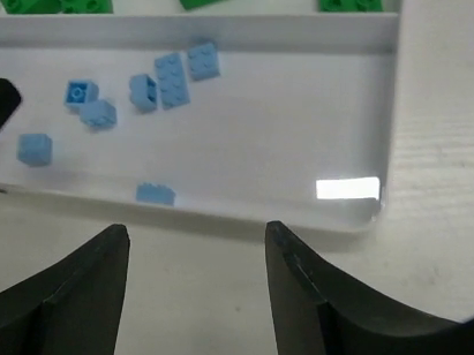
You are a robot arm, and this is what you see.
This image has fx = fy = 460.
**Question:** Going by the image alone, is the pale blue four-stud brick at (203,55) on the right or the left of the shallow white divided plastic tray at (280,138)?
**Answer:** left

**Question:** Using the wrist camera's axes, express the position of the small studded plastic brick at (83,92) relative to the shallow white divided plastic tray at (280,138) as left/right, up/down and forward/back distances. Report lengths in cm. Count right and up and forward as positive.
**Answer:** [-11.3, 3.0, 2.8]

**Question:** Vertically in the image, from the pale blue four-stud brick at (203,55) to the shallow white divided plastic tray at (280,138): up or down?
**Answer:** down

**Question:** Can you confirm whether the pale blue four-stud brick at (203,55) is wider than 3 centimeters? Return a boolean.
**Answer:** false

